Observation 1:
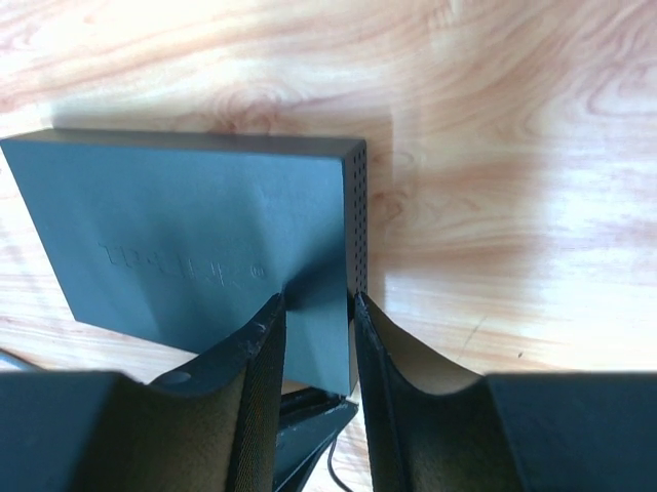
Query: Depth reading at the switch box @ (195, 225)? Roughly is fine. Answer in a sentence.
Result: The switch box @ (195, 225) has a depth from the camera of 149 millimetres.
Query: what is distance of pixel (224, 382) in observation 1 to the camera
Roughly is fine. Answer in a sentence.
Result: Seen from the camera, pixel (224, 382) in observation 1 lies at a depth of 66 millimetres.
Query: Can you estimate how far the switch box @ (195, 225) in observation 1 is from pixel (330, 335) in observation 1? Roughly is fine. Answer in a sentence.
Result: Taking depth into account, pixel (330, 335) in observation 1 and the switch box @ (195, 225) in observation 1 are 65 millimetres apart.
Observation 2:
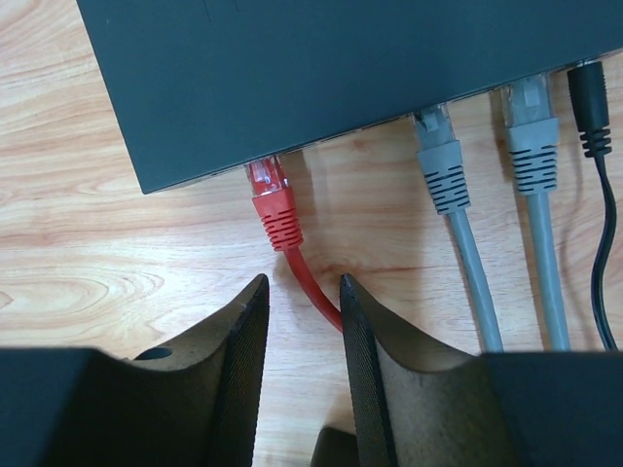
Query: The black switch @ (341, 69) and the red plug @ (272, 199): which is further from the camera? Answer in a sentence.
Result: Of the black switch @ (341, 69) and the red plug @ (272, 199), the camera is farther from the red plug.
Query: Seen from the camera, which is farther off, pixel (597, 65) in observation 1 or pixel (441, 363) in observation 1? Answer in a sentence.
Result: Depth comparison of pixel (597, 65) in observation 1 and pixel (441, 363) in observation 1: the farther is pixel (597, 65) in observation 1.
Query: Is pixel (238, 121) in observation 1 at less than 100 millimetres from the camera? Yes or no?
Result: No.
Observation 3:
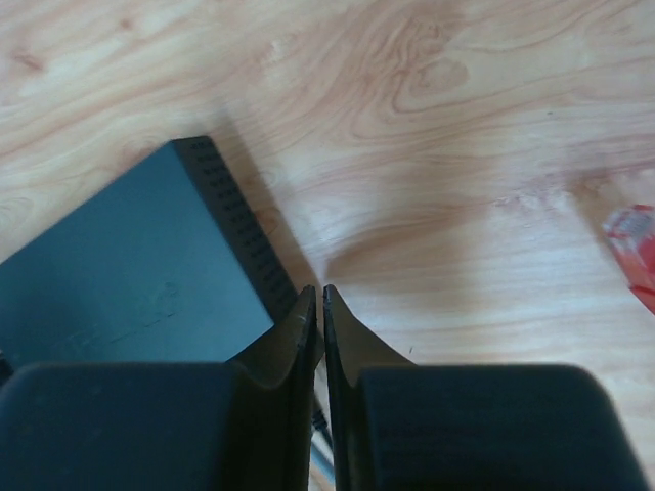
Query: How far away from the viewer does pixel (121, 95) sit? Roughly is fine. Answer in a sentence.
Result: Pixel (121, 95) is at a depth of 162 millimetres.
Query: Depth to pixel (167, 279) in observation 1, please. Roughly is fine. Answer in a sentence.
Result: Pixel (167, 279) in observation 1 is at a depth of 169 millimetres.
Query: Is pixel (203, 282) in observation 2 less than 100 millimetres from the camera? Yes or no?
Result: No.
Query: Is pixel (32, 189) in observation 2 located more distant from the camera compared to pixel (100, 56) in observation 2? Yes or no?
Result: Yes.
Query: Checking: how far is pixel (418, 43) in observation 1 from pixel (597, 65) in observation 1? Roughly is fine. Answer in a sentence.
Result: Pixel (418, 43) in observation 1 and pixel (597, 65) in observation 1 are 48 millimetres apart.
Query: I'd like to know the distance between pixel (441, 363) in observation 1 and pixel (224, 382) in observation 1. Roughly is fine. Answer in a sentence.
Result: The 3D distance between pixel (441, 363) in observation 1 and pixel (224, 382) in observation 1 comes to 43 millimetres.
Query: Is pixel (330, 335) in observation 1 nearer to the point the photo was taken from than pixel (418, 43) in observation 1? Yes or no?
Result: No.
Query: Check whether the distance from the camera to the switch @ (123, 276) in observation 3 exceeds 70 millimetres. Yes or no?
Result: Yes.
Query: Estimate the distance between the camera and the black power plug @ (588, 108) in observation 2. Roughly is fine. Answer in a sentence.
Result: The estimated depth of the black power plug @ (588, 108) in observation 2 from the camera is 106 millimetres.
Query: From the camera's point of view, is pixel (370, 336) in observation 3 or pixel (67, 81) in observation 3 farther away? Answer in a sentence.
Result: Of pixel (67, 81) in observation 3 and pixel (370, 336) in observation 3, the camera is farther from pixel (67, 81) in observation 3.
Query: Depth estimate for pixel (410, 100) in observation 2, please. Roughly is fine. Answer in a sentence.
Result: The distance between the lens and pixel (410, 100) in observation 2 is 108 millimetres.
